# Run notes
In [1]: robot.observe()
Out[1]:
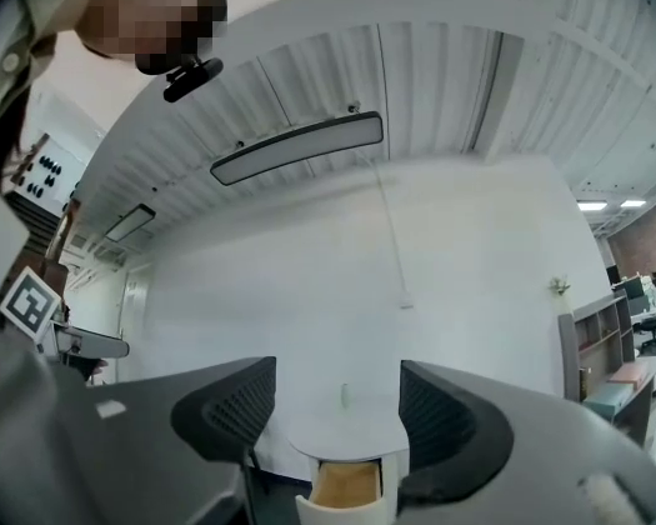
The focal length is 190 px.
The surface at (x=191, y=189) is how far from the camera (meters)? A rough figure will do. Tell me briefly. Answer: It's about 1.6m away.
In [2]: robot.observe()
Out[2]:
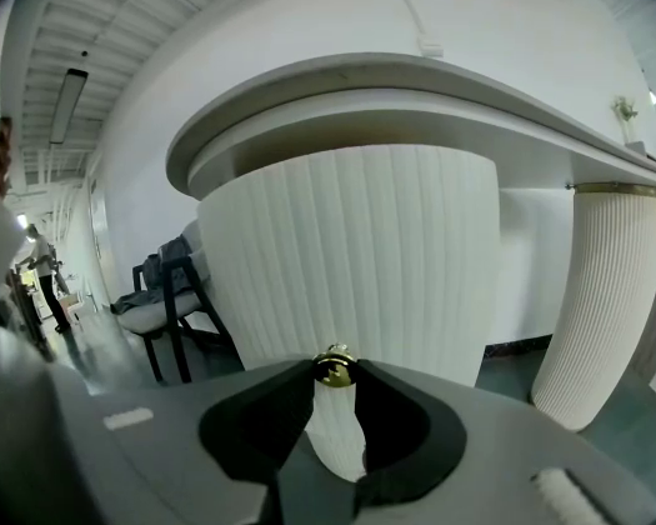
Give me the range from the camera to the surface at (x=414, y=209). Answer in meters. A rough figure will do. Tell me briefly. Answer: Around 0.1m.
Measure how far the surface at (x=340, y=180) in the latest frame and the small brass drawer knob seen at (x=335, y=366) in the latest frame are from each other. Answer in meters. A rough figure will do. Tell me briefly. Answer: It's about 0.1m.
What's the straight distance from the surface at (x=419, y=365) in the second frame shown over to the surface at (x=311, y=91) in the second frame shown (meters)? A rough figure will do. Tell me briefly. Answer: About 0.2m, straight-line.
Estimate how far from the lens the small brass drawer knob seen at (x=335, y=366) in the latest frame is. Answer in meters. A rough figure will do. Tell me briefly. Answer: Estimated at 0.1m.
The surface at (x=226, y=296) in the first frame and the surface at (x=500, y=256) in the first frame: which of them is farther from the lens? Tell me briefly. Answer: The surface at (x=226, y=296) in the first frame is the farther one.
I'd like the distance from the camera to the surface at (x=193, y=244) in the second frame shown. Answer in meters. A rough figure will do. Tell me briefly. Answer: Around 0.9m.
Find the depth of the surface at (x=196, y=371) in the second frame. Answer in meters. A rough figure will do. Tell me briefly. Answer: It's roughly 0.8m from the lens.
